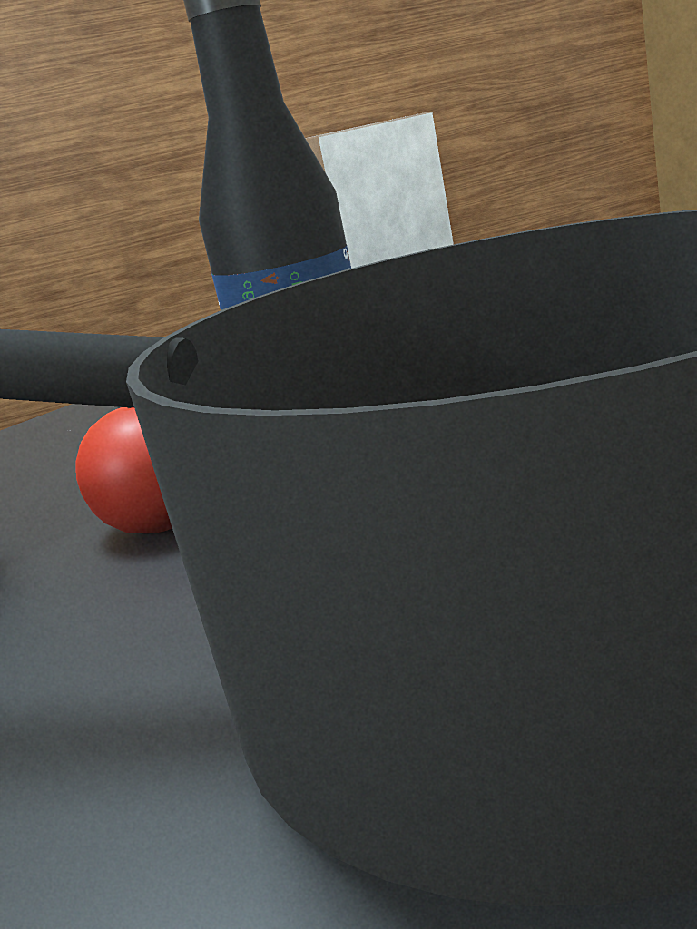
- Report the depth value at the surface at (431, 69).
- 283.2 centimeters
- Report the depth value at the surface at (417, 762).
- 20.0 centimeters
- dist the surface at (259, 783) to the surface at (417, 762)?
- 7.2 centimeters
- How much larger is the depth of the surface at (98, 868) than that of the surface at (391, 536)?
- 6.5 centimeters
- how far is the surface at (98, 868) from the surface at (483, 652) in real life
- 12.8 centimeters
